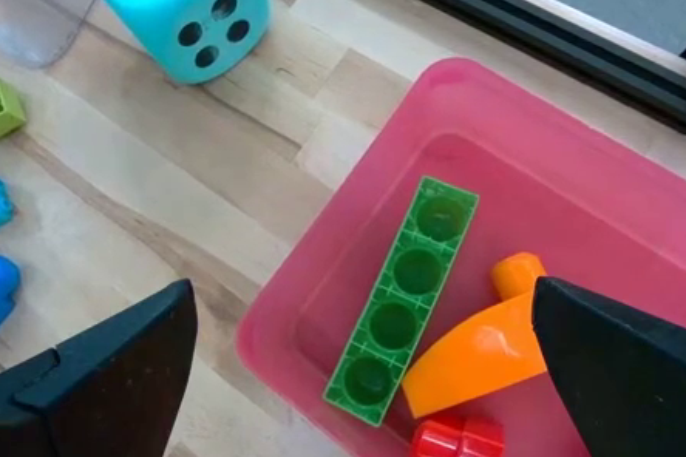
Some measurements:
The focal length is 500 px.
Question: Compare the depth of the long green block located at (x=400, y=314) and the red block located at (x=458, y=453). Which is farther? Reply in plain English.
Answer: The long green block is deeper.

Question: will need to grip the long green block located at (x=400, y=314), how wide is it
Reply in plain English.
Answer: Somewhere near 3.2 cm.

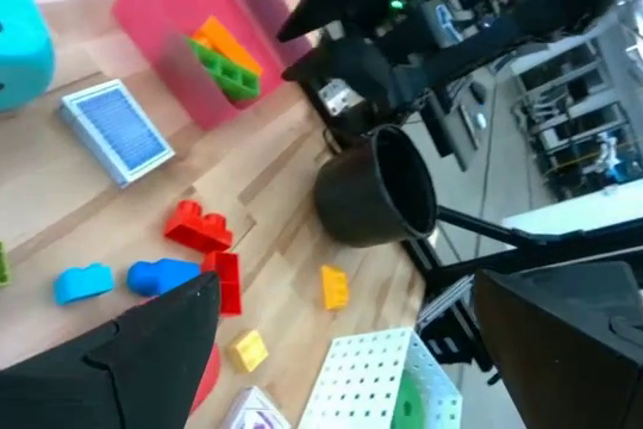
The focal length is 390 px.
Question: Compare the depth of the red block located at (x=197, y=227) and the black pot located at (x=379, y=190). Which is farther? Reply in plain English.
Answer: The black pot is deeper.

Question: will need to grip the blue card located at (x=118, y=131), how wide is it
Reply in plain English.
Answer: Somewhere near 9.2 cm.

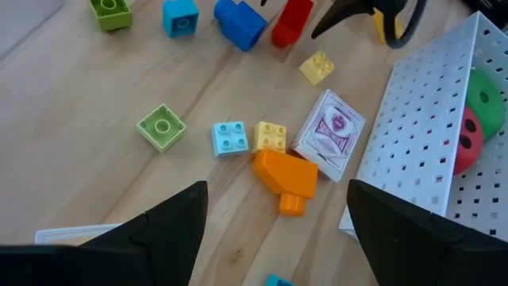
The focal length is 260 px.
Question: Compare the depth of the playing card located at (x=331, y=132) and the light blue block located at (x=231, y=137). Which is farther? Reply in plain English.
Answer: The playing card is deeper.

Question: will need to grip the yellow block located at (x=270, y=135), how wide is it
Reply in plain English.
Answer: Somewhere near 3.6 cm.

